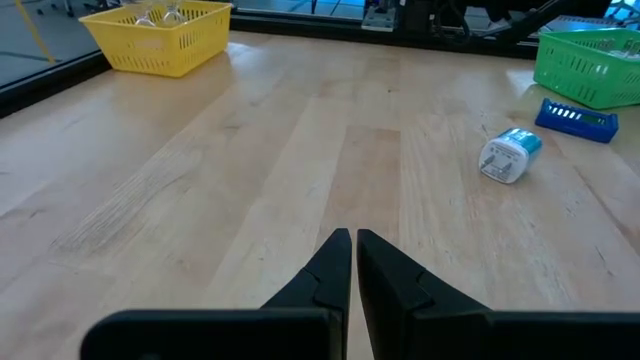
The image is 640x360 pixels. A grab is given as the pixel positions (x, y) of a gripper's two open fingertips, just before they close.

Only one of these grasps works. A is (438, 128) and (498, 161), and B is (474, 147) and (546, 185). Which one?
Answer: B

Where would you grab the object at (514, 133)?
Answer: [[479, 149], [541, 182]]

